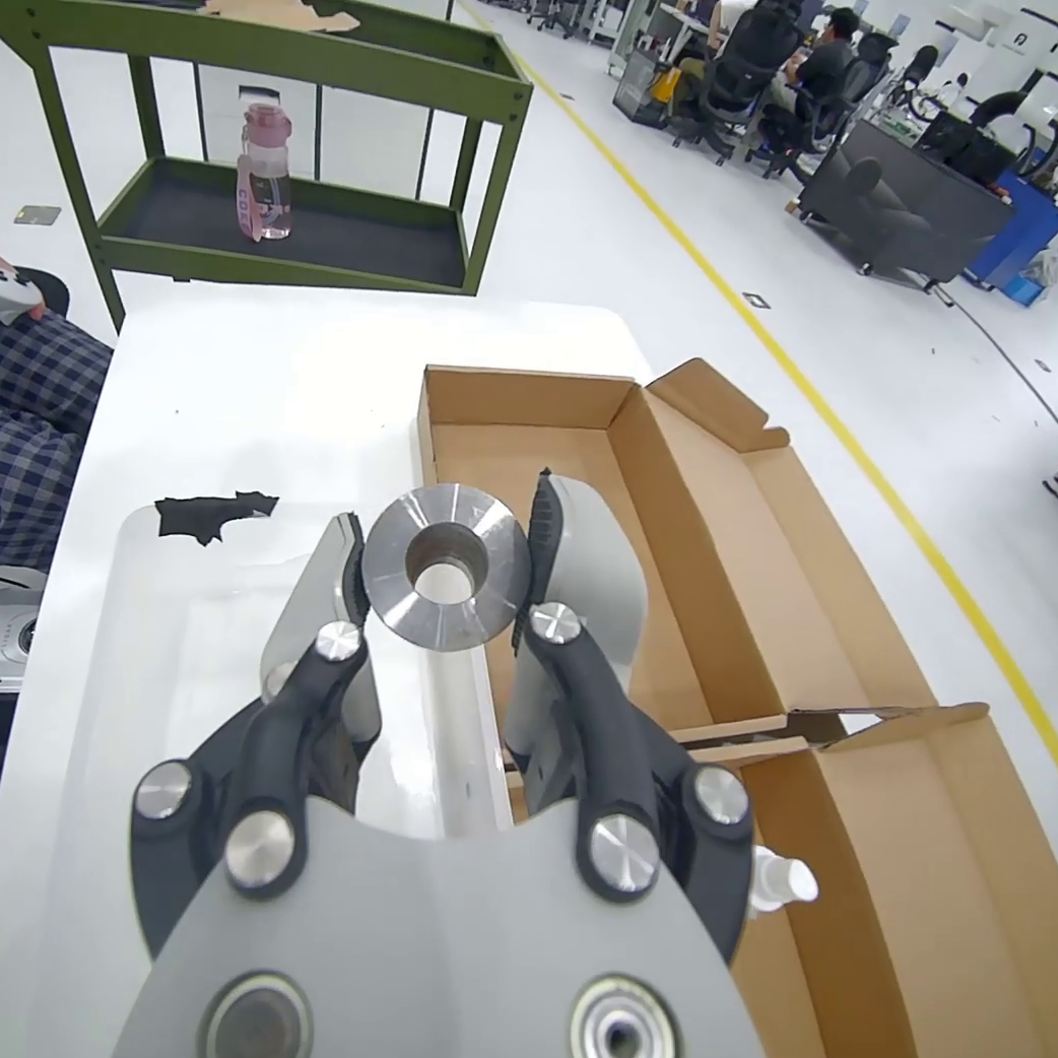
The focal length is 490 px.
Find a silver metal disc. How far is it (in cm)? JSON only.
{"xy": [460, 526], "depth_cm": 11.7}
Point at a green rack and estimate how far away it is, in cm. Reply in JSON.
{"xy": [171, 221], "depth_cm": 89.2}
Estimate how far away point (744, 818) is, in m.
0.064
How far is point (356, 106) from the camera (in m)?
1.648
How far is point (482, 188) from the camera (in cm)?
230.0
